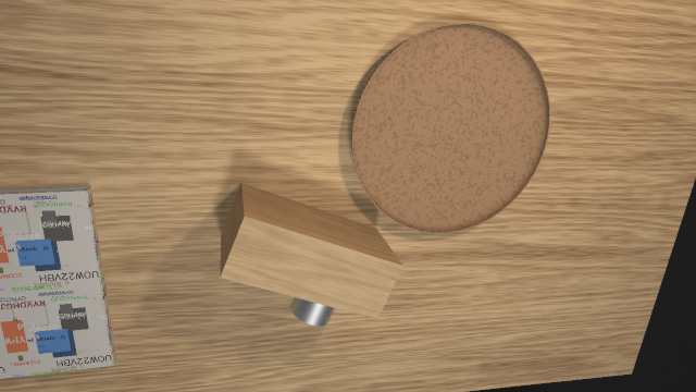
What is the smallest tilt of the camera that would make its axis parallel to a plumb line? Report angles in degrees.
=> 24
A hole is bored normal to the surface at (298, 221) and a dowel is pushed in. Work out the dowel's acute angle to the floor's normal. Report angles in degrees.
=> 90
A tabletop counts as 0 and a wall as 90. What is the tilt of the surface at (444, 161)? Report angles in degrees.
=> 0
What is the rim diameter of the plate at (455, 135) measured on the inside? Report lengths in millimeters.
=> 222
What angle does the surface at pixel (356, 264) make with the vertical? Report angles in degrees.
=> 90
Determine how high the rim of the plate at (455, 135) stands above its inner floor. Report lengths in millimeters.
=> 16
